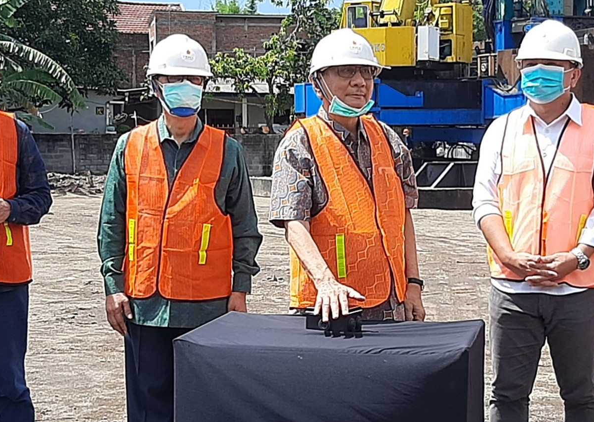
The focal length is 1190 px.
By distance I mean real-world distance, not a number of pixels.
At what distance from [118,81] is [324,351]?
105 feet

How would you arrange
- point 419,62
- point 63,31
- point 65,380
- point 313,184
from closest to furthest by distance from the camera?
point 313,184 → point 65,380 → point 419,62 → point 63,31

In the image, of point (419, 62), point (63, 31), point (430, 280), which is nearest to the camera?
point (430, 280)

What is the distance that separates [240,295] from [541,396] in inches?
108

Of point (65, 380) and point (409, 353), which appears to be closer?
point (409, 353)

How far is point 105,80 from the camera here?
112 feet

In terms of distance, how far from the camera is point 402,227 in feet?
15.3

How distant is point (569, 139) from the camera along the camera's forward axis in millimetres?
4717

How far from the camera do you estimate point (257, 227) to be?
4857 millimetres

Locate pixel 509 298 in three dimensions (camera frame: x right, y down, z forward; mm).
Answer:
(846, 348, 4736)

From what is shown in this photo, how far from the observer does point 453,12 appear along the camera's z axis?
23.2 meters

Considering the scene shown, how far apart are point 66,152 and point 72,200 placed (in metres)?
4.93

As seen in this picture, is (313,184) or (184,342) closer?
(184,342)

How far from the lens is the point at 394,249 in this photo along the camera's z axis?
4.60 m

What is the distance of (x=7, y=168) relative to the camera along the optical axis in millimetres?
5028

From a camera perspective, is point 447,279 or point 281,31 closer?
point 447,279

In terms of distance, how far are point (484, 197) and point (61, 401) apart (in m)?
3.29

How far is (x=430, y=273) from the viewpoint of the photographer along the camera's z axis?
502 inches

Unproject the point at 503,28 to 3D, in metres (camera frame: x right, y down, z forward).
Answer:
(3.95, -3.49, 22.80)

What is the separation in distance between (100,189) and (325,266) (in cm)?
2307

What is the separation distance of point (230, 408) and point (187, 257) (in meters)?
1.24

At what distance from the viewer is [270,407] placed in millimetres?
3672

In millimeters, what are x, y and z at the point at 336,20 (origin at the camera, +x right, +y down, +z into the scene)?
(1223, -5870, 36757)
